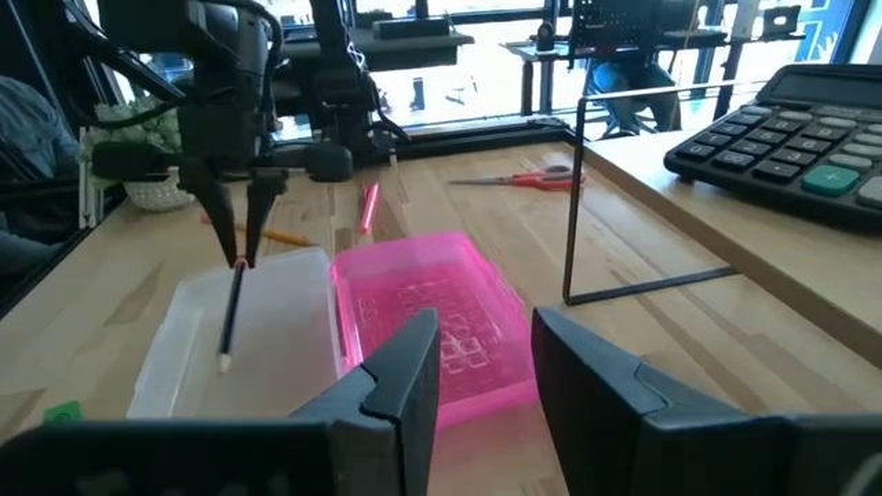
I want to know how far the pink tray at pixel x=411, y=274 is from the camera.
Approx. 45.1 centimeters.
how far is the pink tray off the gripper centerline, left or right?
Left by 4.7 centimeters.
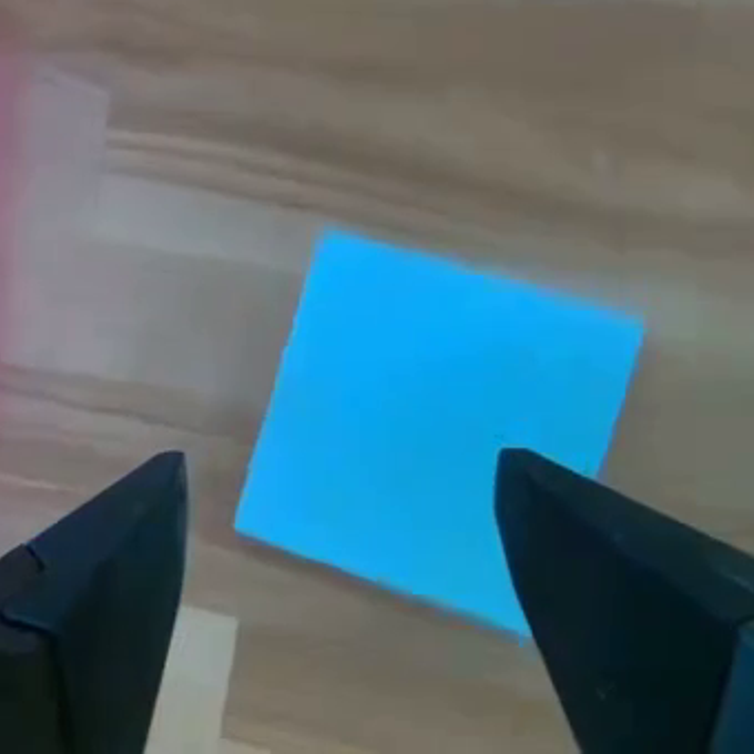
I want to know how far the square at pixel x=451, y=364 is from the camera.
Approx. 16.8 centimeters.
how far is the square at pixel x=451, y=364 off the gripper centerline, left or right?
Right by 2.9 centimeters.
